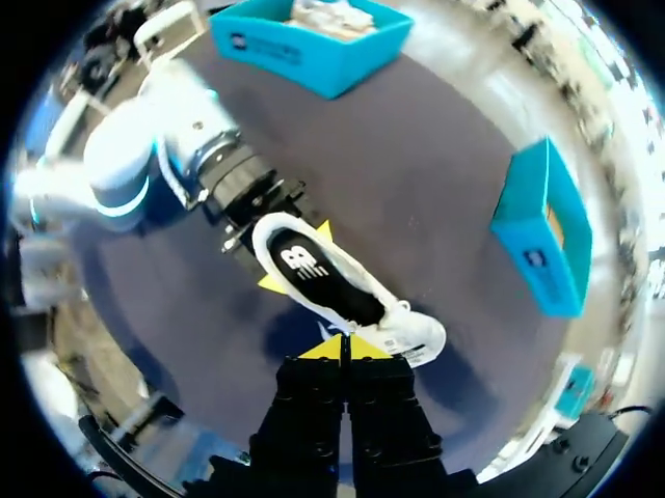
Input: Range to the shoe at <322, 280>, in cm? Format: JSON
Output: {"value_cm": 27.8}
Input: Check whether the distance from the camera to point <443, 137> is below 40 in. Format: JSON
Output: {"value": true}
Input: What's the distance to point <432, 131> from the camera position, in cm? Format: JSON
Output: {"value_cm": 38.0}
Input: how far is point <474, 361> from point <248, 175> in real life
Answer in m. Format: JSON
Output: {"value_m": 0.499}
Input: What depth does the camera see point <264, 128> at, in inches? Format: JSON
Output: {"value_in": 12.4}
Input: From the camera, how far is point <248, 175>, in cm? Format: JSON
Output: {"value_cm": 18.1}
